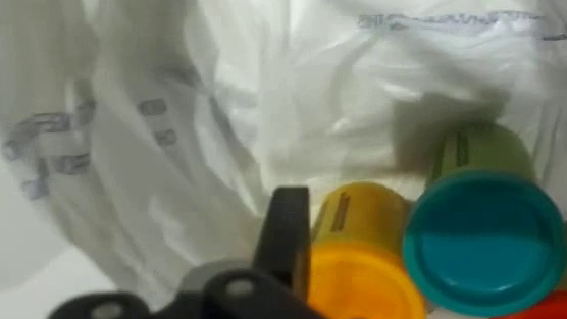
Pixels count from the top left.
the depth at the yellow cup at (368, 280)? Report lengths in cm. Round it. Answer in a sentence. Answer: The camera is 23 centimeters from the yellow cup at (368, 280).
Camera distance of the teal-lidded cup at (485, 238)? Report lengths in cm. Round it. Answer in a sentence. Answer: That's 22 centimeters.
Order point (309, 116) and point (362, 301) by distance to the camera: which is closest? Tell me briefly. Answer: Point (362, 301), by the look of it.
